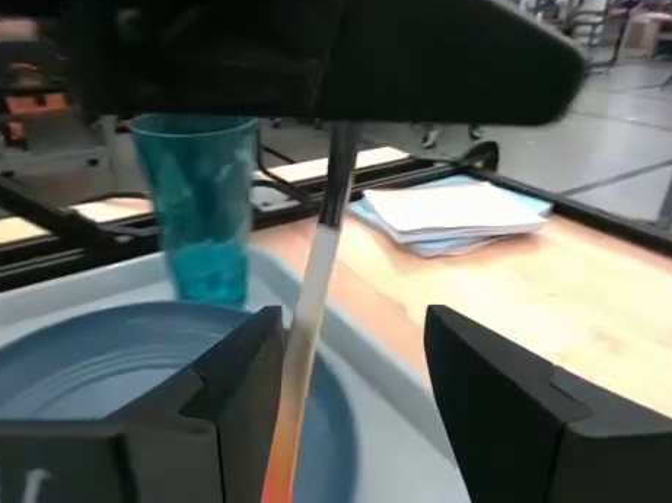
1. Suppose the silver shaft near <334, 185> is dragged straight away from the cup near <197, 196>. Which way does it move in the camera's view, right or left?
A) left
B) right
B
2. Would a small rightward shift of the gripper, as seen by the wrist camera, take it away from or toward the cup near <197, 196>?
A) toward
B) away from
B
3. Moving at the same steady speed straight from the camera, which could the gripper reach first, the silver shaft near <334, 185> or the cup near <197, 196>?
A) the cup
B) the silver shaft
B
